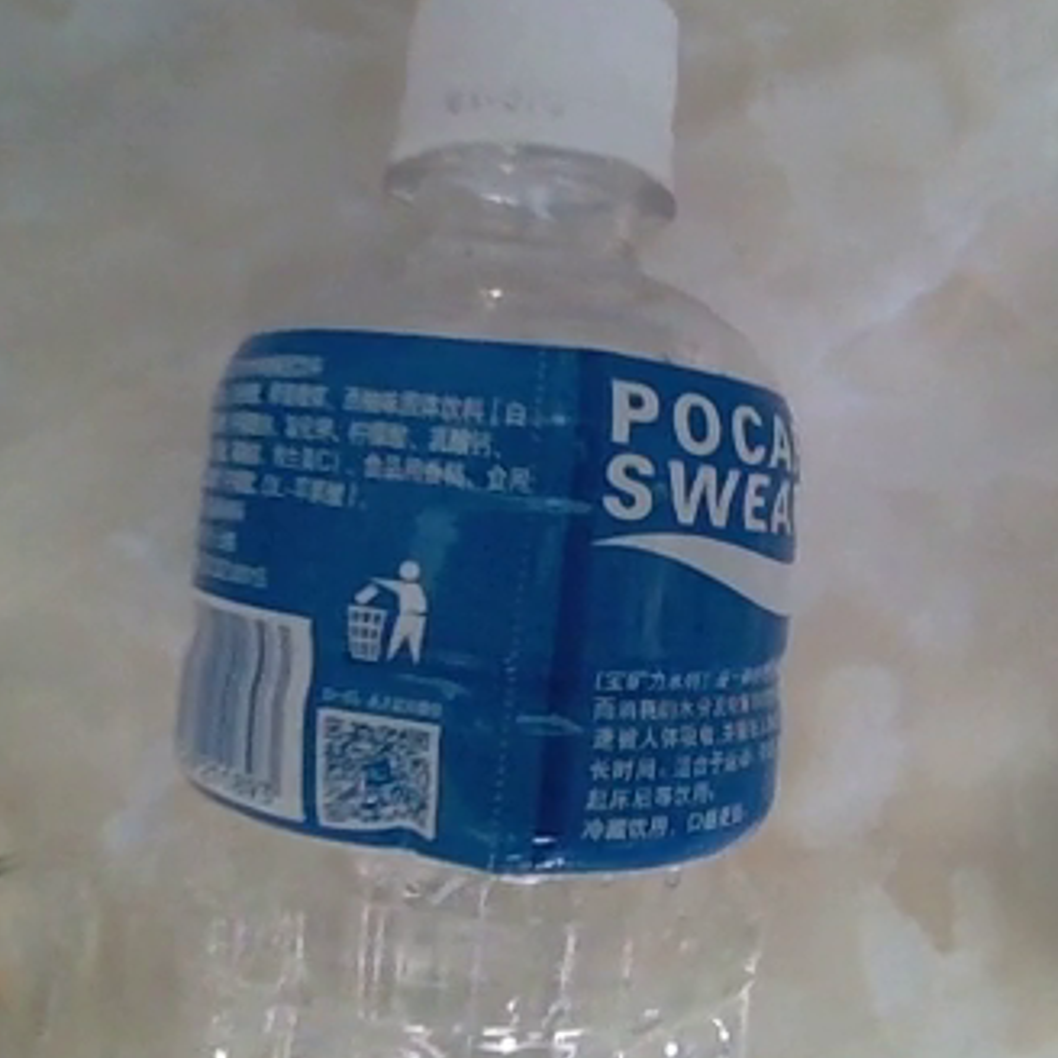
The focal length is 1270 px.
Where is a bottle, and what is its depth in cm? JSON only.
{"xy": [479, 730], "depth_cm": 11.1}
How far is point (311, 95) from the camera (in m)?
0.175
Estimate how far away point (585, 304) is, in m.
0.120
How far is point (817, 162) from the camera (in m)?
0.175
